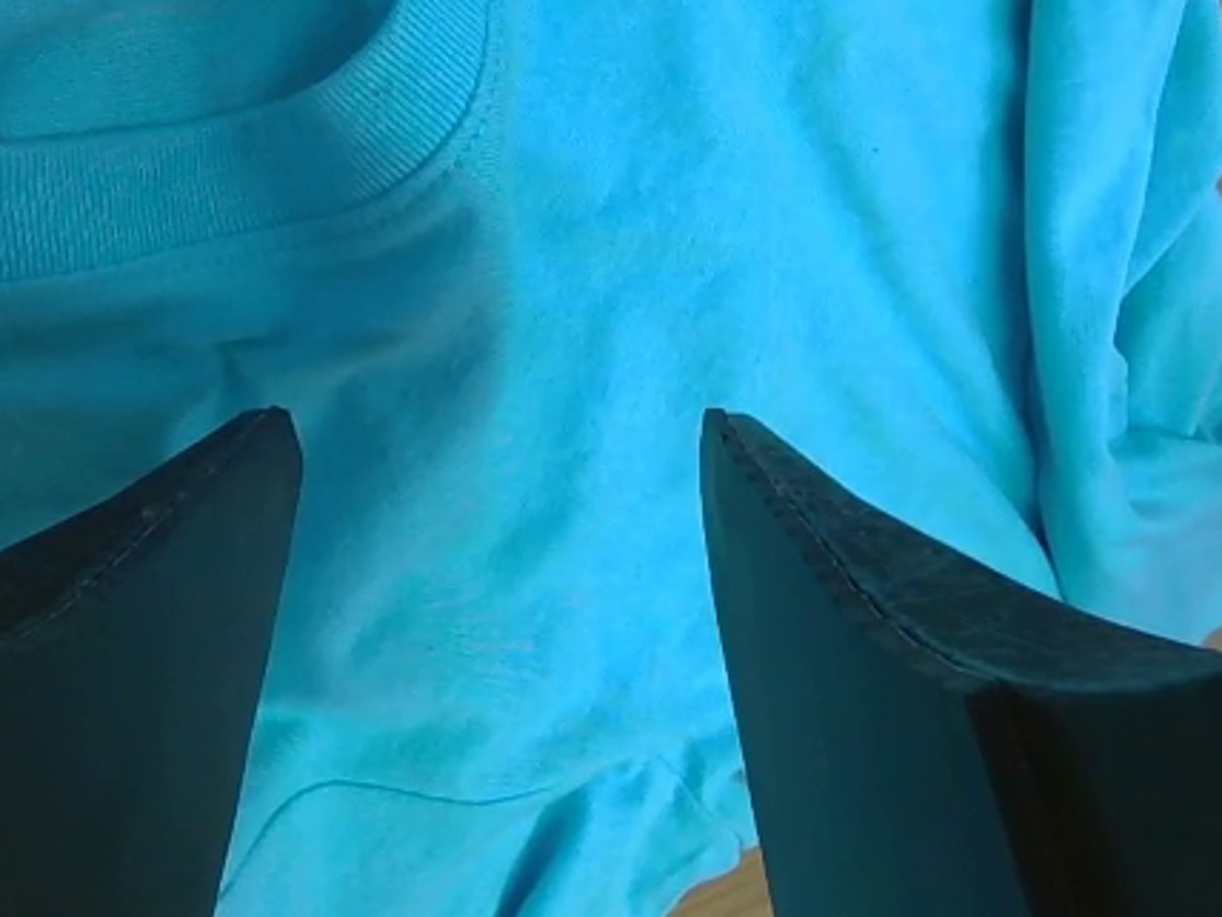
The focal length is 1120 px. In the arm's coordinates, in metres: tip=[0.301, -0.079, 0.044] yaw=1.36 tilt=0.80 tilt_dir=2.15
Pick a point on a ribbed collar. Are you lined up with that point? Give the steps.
Ribbed collar: at (192, 155)
Going straight down, the gripper lands at: (423, 384)
Gap right in the image: about -0.026 m
Gap up in the image: about 0.035 m
Image right, in the arm's axes = (cos(yaw), sin(yaw)) = (cos(1.36), sin(1.36)) = (0.209, 0.978)
Image up, in the arm's axes = (-sin(yaw), cos(yaw)) = (-0.978, 0.209)
Move = gap right * image right + gap up * image up = -0.026 * (0.209, 0.978) + 0.035 * (-0.978, 0.209) = (-0.040, -0.018) m
Target = tip + move = (0.301, -0.079) + (-0.040, -0.018) = (0.261, -0.097) m
Distance to move = sqrt((-0.040)^2 + (-0.018)^2) = 0.044 m
Lined up (within 0.02 m)? 0.044 >= 0.02, so no
